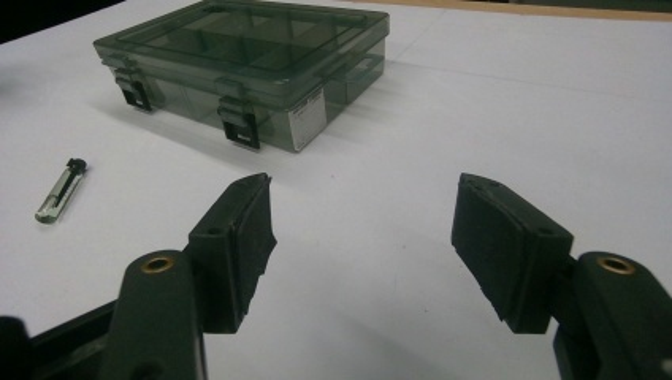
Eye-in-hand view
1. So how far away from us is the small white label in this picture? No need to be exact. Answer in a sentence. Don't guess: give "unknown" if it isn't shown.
The camera sees the small white label at a depth of 22 centimeters.
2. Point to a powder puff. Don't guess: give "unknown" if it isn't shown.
unknown
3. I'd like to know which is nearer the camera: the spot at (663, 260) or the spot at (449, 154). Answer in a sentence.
Looking at the spot at (663, 260) and the spot at (449, 154), what sits nearer the lens is the spot at (663, 260).
